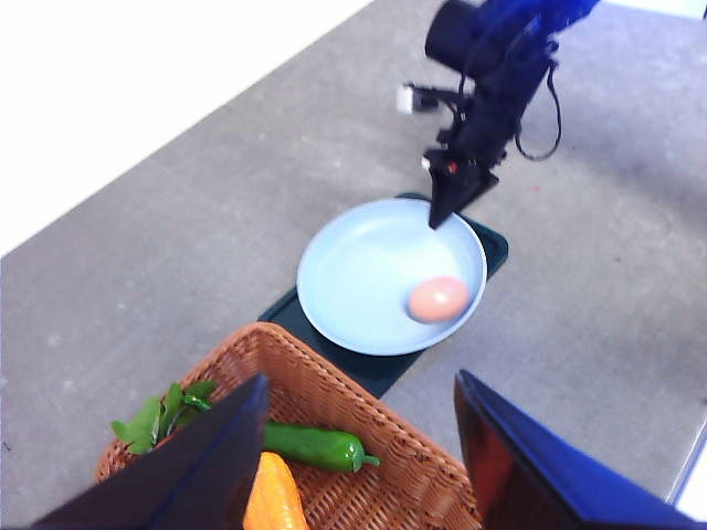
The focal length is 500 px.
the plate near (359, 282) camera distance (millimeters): 579
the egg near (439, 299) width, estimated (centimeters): 6.4
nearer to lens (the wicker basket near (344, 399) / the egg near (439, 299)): wicker basket
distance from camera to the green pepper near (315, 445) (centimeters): 42.2
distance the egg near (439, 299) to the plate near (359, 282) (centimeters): 10.6
